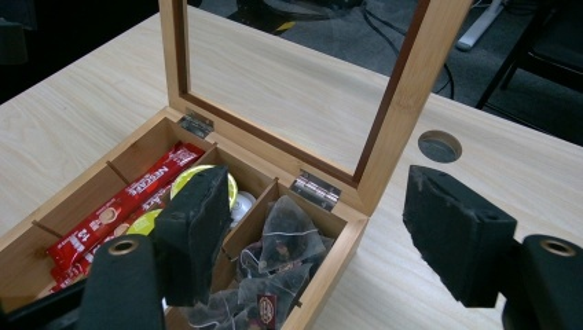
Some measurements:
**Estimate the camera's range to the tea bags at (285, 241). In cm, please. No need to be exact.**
22

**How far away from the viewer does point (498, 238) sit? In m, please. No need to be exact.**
0.07

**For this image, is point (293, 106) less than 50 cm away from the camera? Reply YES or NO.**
YES

